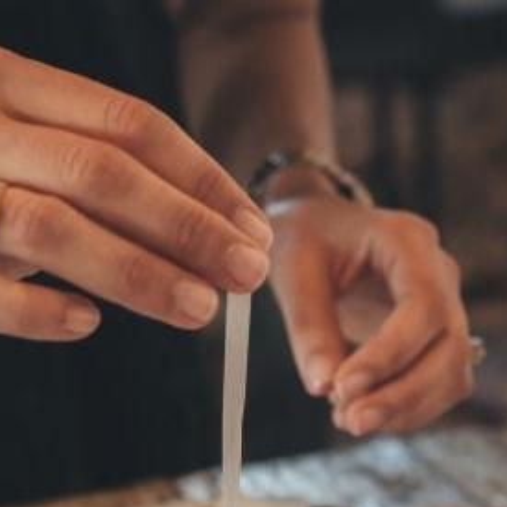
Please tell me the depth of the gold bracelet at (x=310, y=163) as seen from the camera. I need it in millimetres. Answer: 1001 millimetres
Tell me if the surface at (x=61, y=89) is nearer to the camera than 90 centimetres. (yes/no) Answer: yes
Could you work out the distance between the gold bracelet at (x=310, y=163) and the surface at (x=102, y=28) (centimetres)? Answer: 12.8 centimetres
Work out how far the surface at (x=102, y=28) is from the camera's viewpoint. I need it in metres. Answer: 1.045 metres
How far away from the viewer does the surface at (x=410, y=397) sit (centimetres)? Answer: 87.9 centimetres
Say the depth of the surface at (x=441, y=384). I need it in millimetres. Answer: 887 millimetres
